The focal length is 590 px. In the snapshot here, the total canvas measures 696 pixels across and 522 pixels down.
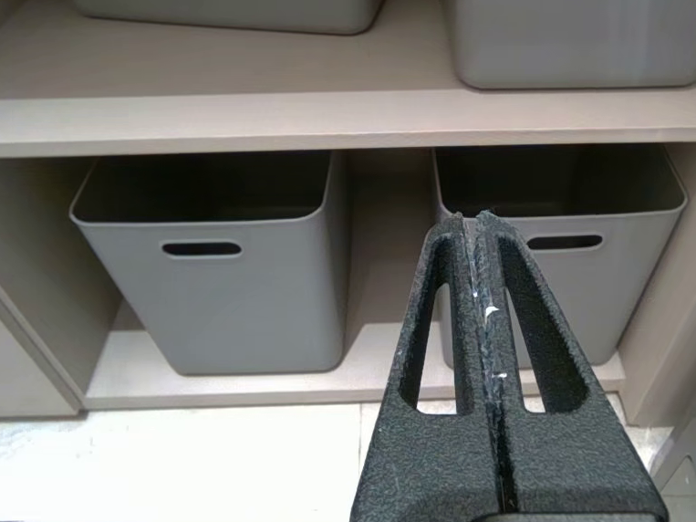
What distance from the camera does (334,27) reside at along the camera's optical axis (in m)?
0.603

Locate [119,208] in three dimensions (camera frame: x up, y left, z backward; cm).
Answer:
(5.9, 25.1, -68.3)

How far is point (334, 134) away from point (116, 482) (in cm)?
54.6

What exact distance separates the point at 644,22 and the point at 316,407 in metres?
0.612

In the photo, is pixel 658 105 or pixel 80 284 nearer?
pixel 658 105

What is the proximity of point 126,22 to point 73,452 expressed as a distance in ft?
1.763

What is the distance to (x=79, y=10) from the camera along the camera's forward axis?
2.169 feet

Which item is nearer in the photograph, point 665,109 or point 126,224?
point 665,109

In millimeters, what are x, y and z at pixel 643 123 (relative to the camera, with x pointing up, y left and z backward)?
(120, -257, -483)

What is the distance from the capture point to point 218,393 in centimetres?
81.2

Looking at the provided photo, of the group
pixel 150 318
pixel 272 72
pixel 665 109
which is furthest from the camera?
pixel 150 318

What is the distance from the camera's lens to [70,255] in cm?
78.2

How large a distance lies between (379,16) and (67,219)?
0.457 m

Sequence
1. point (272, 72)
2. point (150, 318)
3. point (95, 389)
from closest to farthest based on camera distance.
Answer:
point (272, 72)
point (150, 318)
point (95, 389)

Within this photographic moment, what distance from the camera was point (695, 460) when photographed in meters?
0.576

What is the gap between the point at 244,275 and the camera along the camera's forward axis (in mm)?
653

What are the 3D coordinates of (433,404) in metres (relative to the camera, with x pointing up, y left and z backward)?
(-0.199, -0.119, -0.812)

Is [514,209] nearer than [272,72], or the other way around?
[272,72]

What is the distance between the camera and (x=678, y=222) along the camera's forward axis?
0.592 m

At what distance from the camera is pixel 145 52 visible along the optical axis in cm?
60.9

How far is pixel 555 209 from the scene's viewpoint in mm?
877

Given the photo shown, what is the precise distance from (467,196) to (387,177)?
211 millimetres

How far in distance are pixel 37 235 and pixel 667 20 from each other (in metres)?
0.688
